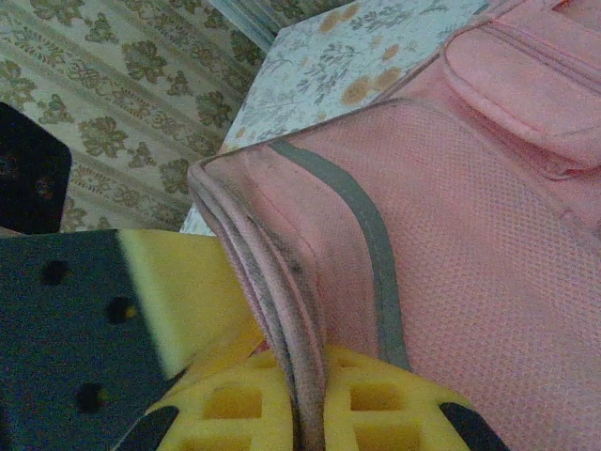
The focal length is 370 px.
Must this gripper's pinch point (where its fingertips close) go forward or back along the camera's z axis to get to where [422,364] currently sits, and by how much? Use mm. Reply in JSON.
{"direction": "forward", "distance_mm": 45}

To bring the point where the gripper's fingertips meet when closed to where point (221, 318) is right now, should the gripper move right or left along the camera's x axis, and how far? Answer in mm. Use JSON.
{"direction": "left", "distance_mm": 20}

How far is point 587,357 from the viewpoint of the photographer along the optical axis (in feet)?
0.422

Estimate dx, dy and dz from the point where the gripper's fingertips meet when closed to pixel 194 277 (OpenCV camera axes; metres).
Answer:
(-0.026, -0.024, -0.009)

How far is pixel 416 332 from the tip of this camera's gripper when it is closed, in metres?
0.066

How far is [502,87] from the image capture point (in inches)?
7.22

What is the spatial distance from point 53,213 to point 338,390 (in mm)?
137

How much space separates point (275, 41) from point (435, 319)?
62.6cm

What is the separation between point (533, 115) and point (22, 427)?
0.211 metres

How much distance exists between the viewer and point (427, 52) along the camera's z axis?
36.6cm

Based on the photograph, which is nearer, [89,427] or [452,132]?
[89,427]

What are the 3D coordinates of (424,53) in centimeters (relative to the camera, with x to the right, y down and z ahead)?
(12.3, -17.4, 36.8)

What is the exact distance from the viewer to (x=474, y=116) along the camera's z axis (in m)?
0.193

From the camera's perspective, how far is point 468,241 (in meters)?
0.160

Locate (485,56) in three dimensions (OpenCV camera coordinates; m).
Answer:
(0.100, -0.092, 0.198)

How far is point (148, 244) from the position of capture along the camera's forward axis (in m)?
0.080

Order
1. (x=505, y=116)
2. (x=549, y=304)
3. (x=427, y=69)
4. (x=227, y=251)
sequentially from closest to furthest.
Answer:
1. (x=227, y=251)
2. (x=549, y=304)
3. (x=505, y=116)
4. (x=427, y=69)

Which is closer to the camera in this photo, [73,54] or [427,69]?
[427,69]

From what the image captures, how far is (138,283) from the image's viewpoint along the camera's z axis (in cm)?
7.6

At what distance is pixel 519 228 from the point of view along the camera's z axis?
0.531ft

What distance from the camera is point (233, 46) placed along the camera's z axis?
679mm

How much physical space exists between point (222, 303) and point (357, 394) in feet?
0.120

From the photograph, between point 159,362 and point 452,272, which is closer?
point 159,362

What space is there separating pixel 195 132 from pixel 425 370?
0.627 meters

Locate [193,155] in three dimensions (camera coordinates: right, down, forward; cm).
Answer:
(-20.2, -12.9, 67.6)

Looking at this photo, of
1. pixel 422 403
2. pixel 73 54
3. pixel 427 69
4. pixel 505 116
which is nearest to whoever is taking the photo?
pixel 422 403

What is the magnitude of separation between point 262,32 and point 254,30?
16 millimetres
